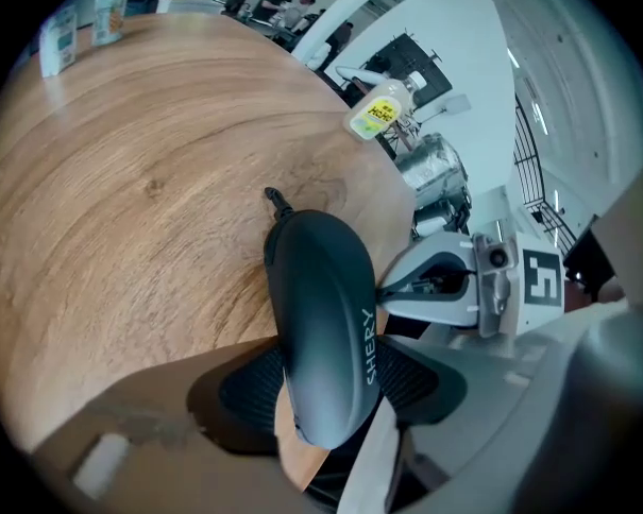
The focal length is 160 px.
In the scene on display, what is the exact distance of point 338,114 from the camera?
27.2 cm

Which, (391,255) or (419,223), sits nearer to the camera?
(391,255)

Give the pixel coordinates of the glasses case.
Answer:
(322,288)

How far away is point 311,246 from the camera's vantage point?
0.08 metres

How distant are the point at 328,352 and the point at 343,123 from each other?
1.198ft

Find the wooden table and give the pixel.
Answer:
(140, 193)

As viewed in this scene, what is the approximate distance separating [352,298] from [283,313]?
3.6 centimetres

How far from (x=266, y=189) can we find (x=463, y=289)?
0.665 ft

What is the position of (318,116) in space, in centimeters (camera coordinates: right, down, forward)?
(-0.6, -24.2, 22.3)

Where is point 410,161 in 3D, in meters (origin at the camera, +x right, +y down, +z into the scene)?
(1.079, -1.157, 1.629)

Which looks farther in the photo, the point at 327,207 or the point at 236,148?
the point at 327,207

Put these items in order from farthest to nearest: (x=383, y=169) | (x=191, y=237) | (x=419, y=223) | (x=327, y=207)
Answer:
(x=419, y=223), (x=383, y=169), (x=327, y=207), (x=191, y=237)

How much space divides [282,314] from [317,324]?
0.02 meters

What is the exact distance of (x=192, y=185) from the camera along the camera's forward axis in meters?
0.10

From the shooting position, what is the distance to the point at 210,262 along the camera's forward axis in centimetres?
9.8

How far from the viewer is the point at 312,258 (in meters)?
0.08

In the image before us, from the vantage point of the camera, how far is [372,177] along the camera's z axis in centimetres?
27.1

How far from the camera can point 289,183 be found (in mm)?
155

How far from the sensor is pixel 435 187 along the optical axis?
5.338 feet
